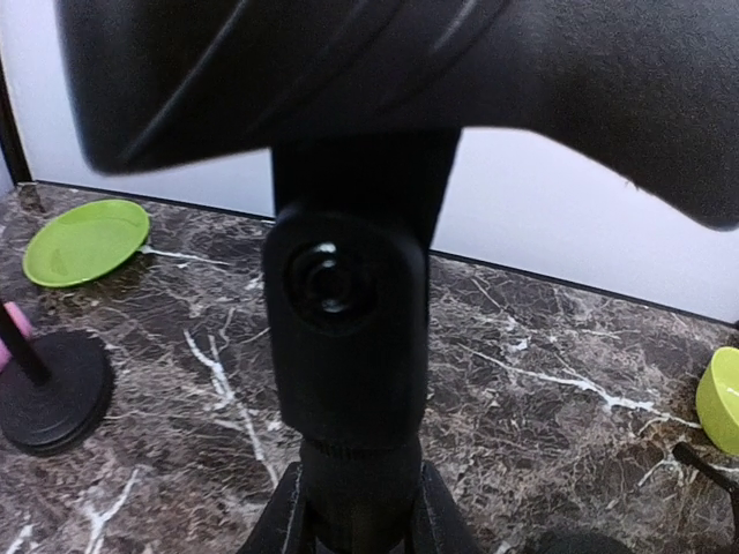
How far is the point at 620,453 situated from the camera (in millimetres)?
244

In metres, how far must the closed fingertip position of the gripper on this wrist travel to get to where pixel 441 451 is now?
0.175

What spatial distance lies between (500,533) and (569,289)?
277mm

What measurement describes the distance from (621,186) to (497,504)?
0.328 meters

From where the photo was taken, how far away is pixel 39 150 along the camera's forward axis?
47.3cm

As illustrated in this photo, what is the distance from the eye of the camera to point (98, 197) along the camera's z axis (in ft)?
1.439

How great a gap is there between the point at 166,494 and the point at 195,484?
2.1cm

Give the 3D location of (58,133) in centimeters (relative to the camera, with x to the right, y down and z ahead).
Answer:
(-44.9, -21.6, 44.6)

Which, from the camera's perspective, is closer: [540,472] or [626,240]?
[540,472]

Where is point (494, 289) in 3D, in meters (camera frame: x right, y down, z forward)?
(0.135, 0.011, 0.377)

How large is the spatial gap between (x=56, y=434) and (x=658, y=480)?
0.448 meters

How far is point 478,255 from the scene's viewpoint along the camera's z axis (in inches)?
16.88

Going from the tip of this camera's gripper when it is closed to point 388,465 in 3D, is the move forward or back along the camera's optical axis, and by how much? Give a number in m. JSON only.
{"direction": "back", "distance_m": 0.029}

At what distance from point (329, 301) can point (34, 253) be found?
17.59 inches

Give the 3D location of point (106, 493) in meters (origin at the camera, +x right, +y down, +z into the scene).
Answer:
(-0.162, 0.138, 0.192)

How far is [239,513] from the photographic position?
202 mm

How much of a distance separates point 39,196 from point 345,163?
2.010 feet

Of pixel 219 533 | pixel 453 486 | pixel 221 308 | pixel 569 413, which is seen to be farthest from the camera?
pixel 221 308

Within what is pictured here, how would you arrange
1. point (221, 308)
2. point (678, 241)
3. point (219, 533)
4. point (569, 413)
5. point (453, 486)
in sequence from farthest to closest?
point (678, 241), point (221, 308), point (569, 413), point (453, 486), point (219, 533)

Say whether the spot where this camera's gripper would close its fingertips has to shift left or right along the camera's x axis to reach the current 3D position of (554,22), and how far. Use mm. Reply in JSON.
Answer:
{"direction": "right", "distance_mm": 23}

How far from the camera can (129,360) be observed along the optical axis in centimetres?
27.2

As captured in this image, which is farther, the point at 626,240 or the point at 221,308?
the point at 626,240

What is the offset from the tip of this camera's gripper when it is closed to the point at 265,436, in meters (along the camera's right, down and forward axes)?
(-0.062, 0.053, 0.150)

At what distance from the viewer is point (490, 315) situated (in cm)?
34.8

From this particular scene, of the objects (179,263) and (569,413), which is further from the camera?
(179,263)

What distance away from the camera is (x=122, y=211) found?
0.395 m

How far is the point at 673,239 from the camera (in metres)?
0.358
